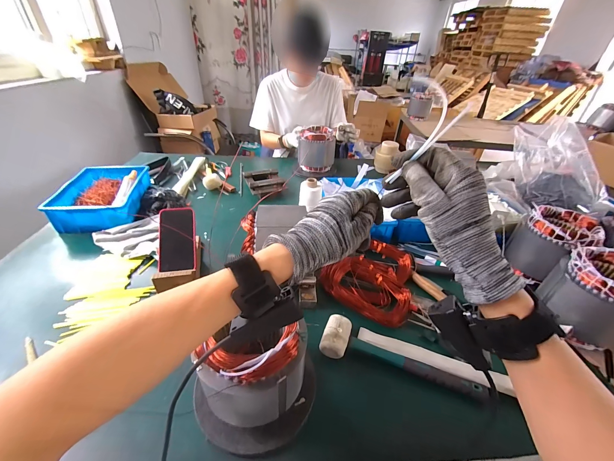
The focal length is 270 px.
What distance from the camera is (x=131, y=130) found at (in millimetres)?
1743

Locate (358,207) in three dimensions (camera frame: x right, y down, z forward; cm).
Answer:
(5.3, -2.4, 27.6)

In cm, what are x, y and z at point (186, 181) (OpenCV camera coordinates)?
(-44.9, -18.3, 99.4)

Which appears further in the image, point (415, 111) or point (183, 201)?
point (415, 111)

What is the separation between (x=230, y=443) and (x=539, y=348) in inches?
15.58

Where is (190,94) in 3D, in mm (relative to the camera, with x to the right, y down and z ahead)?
(-1046, -1223, 2398)

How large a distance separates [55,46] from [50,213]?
111.0 cm

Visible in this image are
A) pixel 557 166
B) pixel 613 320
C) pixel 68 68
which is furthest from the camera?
pixel 68 68

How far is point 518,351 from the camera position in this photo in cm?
21.7

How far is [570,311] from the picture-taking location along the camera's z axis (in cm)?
52.8

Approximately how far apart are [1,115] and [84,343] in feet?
5.20

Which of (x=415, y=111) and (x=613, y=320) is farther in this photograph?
(x=415, y=111)

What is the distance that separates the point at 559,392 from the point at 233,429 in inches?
15.33

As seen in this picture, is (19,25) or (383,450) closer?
(383,450)

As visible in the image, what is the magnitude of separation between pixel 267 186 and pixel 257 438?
2.483 feet

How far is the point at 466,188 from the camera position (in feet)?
0.76

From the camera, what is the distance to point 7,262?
64.9 cm

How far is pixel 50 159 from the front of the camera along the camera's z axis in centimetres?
142.7

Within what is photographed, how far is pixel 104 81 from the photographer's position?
145.8 centimetres

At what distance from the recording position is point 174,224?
65.5 centimetres

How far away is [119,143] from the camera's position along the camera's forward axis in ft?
5.67

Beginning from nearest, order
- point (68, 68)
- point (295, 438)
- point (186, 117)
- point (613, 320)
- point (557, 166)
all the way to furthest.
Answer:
point (295, 438), point (613, 320), point (557, 166), point (68, 68), point (186, 117)

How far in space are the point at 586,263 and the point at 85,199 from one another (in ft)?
3.97
